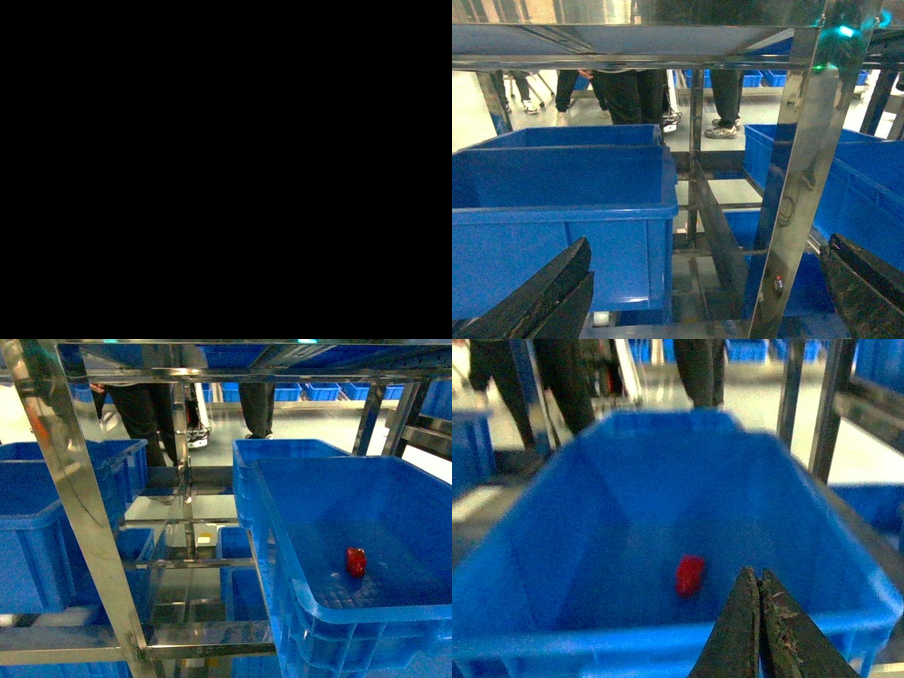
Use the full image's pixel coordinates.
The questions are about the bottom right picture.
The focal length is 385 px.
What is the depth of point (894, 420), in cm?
74.7
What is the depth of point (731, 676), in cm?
6.5
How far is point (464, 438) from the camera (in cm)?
91.5
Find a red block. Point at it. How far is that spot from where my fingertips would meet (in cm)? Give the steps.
Where the fingertips would meet: at (750, 589), depth ≈ 10.1 cm
Red block: at (690, 574), depth ≈ 51.8 cm
Ahead = object depth − fingertip depth = 51.8 − 10.1 = 41.7 cm
Right of the fingertips ≈ -4.4 cm
Down from the fingertips ≈ 7.5 cm
Straight-line distance = √(ahead² + right² + down²) = √(41.7² + (-4.4)² + 7.5²) = 42.6 cm
